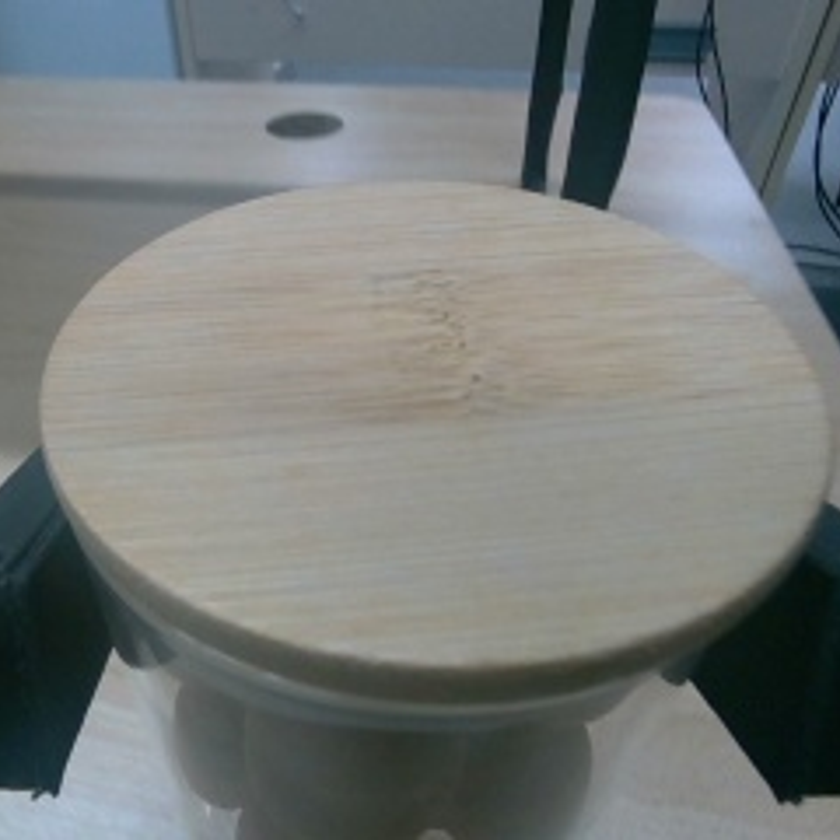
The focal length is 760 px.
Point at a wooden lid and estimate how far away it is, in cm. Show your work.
Pixel: (435, 428)
Opposite edges: (47, 442), (827, 442)
Span in pixels = 827 - 47 = 780 px
Physical span ≈ 6.8 cm
Distance = focal length * physical span / span in pixels = 760 * 6.8 / 780 = 6.6 cm
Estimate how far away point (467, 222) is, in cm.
9.6
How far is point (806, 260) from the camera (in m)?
1.554
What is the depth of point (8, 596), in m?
0.066
